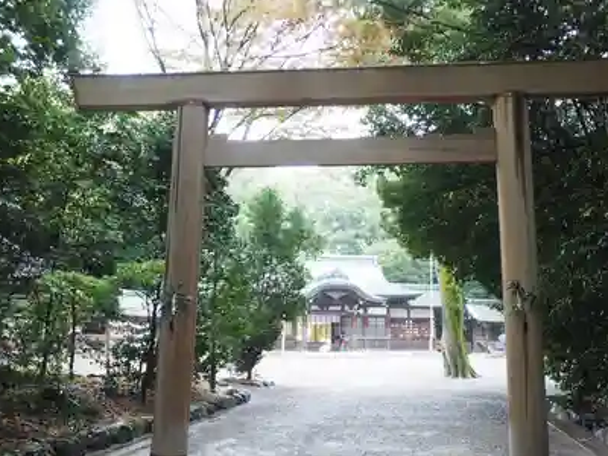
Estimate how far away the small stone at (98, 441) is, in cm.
599.6
